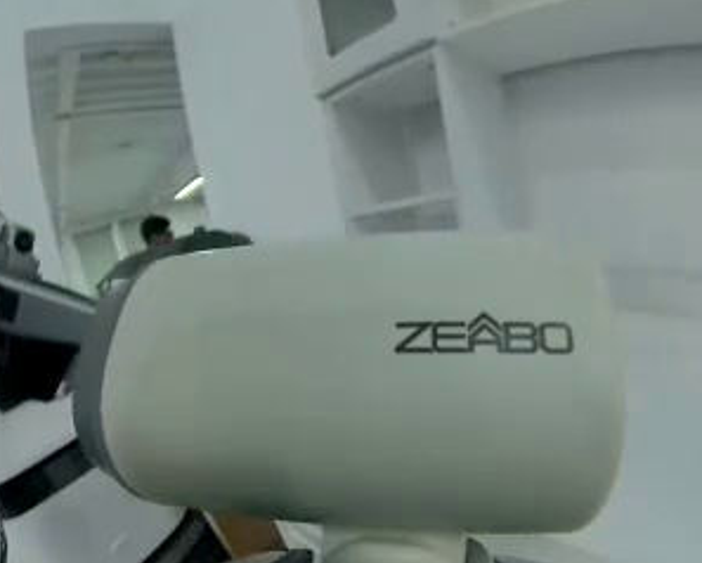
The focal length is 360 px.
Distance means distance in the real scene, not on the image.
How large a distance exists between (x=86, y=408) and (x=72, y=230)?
598.0cm

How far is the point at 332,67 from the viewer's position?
0.70 metres

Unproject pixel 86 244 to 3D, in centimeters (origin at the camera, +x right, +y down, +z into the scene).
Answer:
(-378.0, -69.0, 469.1)

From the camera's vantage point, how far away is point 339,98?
0.73 metres

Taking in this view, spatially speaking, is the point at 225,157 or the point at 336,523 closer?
the point at 336,523

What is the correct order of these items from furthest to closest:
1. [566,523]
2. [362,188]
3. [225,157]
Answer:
[225,157] > [362,188] > [566,523]

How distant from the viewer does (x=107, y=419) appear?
72 millimetres

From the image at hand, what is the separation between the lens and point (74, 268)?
14.886 feet

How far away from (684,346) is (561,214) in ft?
1.15

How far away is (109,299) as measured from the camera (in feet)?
0.30

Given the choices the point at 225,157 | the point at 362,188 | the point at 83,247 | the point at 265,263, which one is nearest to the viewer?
the point at 265,263

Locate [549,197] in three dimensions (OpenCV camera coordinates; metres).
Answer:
(0.396, -0.187, 0.677)

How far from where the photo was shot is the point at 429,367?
6.2 centimetres

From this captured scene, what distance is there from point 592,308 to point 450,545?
61mm

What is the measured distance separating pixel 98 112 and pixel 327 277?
3.62 m

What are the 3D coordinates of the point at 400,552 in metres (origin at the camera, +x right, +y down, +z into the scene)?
(0.010, 0.058, 0.062)

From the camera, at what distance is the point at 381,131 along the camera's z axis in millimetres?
845

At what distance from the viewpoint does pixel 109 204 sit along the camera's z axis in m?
4.92

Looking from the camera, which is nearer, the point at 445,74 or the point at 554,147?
the point at 445,74

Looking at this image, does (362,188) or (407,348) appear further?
(362,188)

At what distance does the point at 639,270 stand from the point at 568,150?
269 millimetres

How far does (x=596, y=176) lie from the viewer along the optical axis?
0.60 metres

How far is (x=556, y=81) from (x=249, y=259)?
0.78 meters
